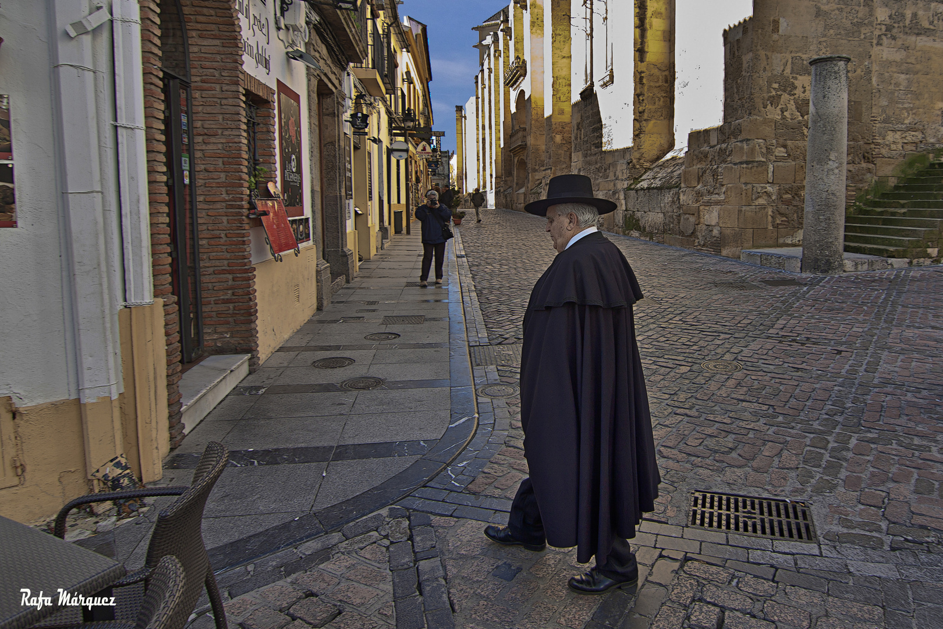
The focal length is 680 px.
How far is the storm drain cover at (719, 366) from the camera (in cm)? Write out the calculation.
Edges: (702, 366), (742, 366)
Real size: about 36.8 cm
Size in pixels = 742 - 702 = 40 px
Distance = focal length * real size / size in pixels = 680 * 36.8 / 40 = 625.6 cm
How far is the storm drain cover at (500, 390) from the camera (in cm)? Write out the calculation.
Edges: (477, 391), (518, 390)
Real size: about 34.4 cm
Size in pixels = sqrt((518 - 477)^2 + (391 - 390)^2) = 41 px
Distance = focal length * real size / size in pixels = 680 * 34.4 / 41 = 570.5 cm
